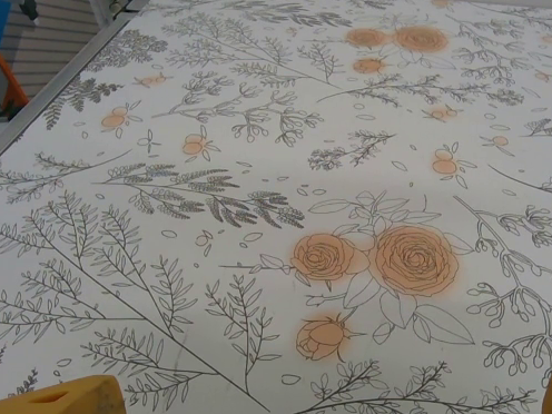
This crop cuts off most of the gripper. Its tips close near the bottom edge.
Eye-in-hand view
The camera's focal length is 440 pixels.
<question>Robot, is the rose-print cloth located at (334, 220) under 3.2 inches from your finger tips? Return a boolean.</question>
<answer>False</answer>
